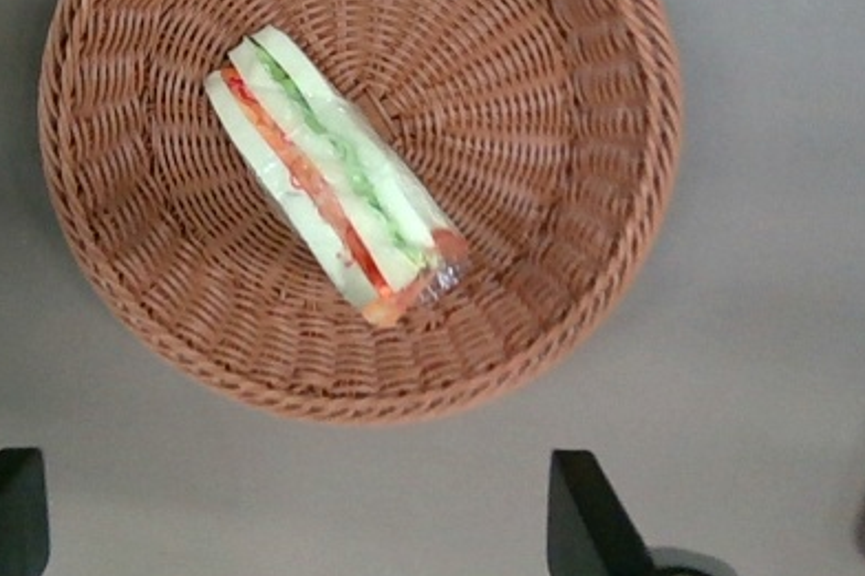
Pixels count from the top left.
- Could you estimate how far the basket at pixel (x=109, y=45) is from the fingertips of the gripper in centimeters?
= 28.5
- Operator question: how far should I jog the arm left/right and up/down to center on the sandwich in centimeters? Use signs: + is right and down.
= [0.0, -2.3]
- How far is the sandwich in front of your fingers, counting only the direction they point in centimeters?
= 19.7
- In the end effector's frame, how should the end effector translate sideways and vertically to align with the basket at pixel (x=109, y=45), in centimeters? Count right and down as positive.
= [-10.7, -7.8]
